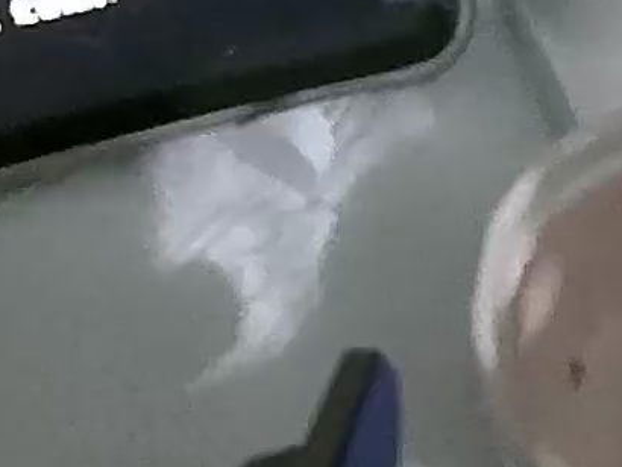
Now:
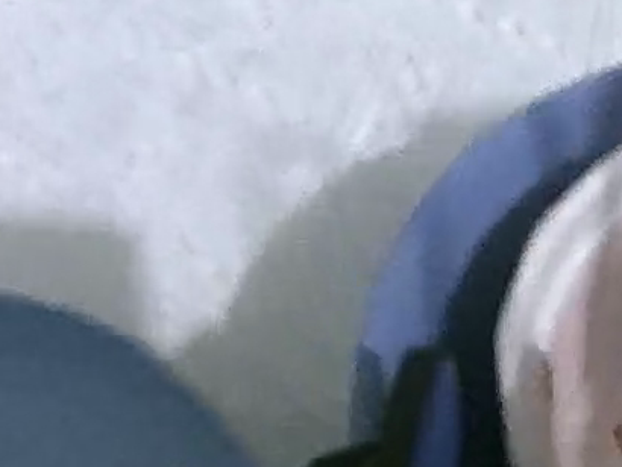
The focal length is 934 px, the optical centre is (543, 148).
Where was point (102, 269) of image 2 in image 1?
out of view
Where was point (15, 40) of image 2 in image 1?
out of view
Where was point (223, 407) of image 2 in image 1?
out of view
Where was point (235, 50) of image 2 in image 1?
out of view
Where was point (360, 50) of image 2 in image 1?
out of view
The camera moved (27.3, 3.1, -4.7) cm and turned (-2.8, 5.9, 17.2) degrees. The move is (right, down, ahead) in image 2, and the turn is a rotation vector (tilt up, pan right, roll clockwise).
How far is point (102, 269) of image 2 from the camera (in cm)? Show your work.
Match in image 1: out of view, so can't triangulate
Depth by eye ~ 25.2 cm
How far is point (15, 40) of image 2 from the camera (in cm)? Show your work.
Match in image 1: out of view, so can't triangulate
Depth by eye ~ 31.9 cm
